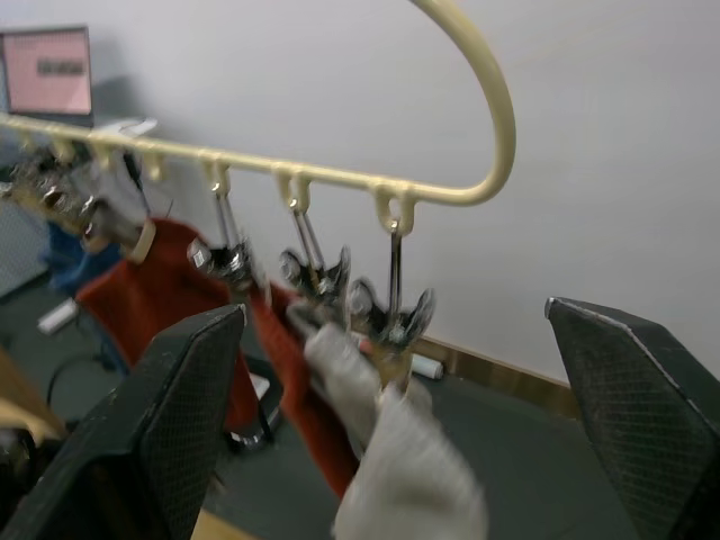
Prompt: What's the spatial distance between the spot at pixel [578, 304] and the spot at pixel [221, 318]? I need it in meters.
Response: 0.078

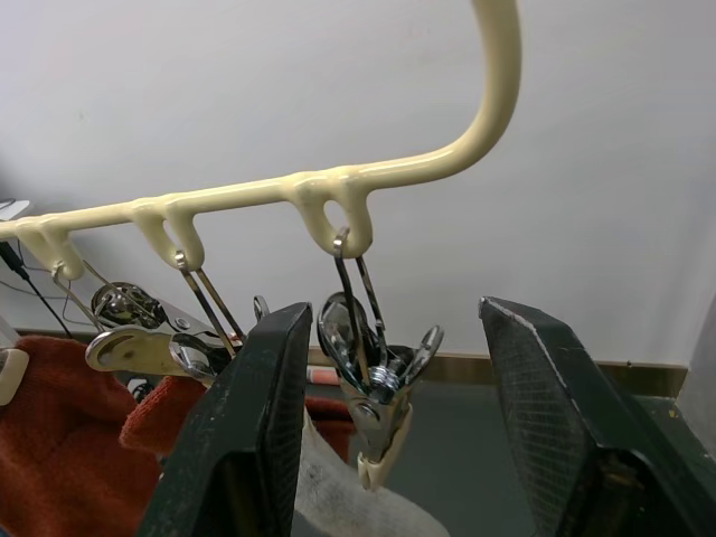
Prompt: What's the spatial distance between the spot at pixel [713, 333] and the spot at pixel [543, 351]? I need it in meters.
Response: 0.971

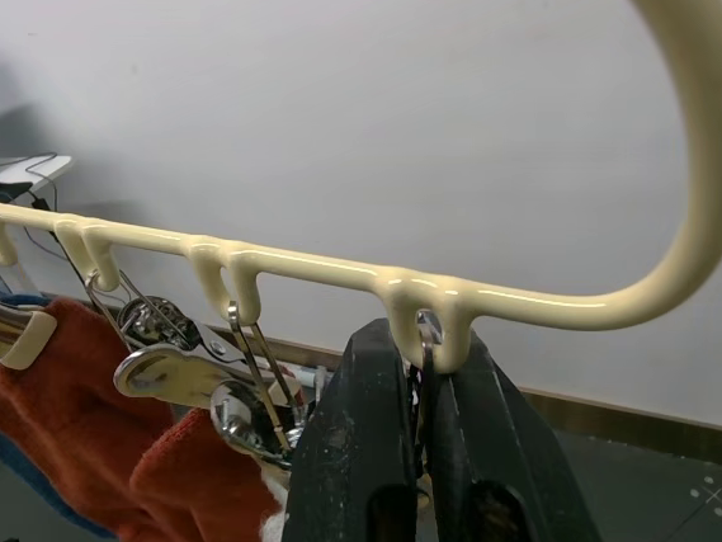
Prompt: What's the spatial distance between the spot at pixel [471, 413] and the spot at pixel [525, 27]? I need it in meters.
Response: 0.731

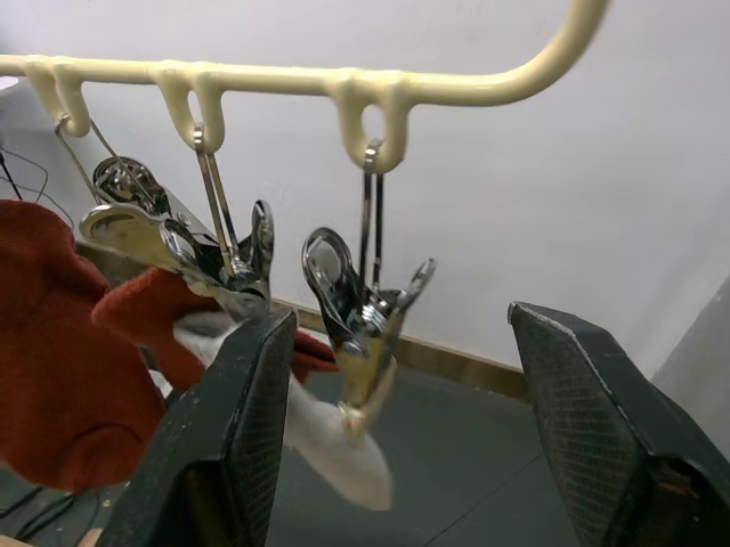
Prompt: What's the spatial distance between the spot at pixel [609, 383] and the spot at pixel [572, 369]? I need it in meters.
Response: 0.009

